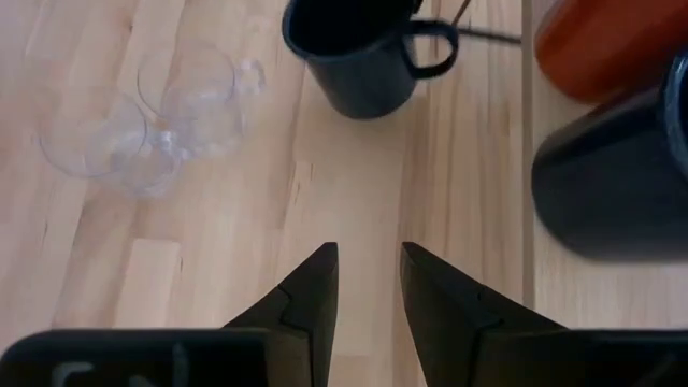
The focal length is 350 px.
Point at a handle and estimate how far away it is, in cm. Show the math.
Pixel: (252, 87)
Endpoints: (238, 77), (264, 77)
Size in the image = 264 - 238 = 26 px
Real size ≈ 2.8 cm
Depth = focal length * real size / size in the image = 350 * 2.8 / 26 = 37.7 cm
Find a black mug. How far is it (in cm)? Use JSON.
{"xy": [349, 36], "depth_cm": 29.3}
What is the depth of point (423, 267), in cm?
8.7
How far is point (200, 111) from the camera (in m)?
0.348
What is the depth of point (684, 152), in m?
0.121
